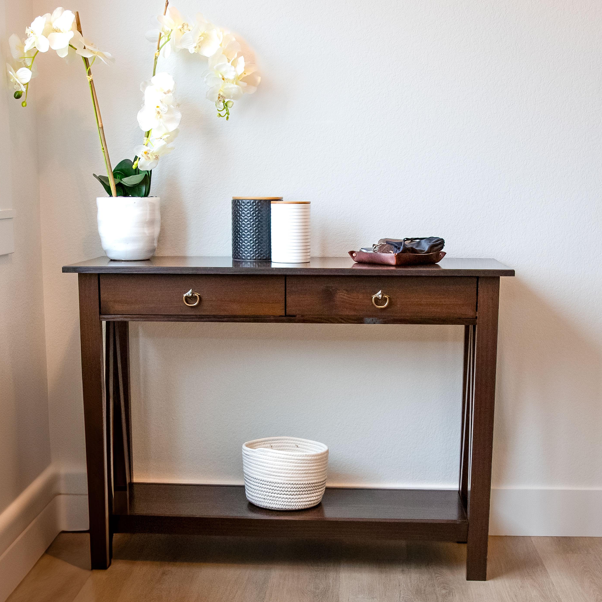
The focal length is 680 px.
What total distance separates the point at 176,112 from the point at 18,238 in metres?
0.56

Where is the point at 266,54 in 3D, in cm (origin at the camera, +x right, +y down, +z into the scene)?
(-10, -70, 195)

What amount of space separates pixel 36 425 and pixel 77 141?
843 mm

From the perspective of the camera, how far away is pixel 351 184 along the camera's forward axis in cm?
199

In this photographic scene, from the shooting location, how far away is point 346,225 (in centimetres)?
200

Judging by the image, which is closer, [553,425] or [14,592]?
[14,592]

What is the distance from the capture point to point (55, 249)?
6.71ft

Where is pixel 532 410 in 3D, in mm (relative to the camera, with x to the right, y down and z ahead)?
(694, 329, 2055)

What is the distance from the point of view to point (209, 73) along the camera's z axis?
1.87 metres

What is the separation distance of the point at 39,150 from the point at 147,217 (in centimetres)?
46

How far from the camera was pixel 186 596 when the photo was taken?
1707mm

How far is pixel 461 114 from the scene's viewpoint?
194cm

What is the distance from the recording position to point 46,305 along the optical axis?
2069 millimetres

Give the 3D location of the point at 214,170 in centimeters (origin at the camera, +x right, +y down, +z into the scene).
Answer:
(-25, -38, 199)

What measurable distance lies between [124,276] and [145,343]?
0.42 m

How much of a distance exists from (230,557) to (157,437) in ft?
1.42

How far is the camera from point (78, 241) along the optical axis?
6.69 feet

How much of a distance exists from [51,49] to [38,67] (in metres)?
0.07

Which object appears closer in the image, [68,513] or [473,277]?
[473,277]

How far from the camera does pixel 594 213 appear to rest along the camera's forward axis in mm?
1974

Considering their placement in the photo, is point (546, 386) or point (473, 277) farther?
point (546, 386)
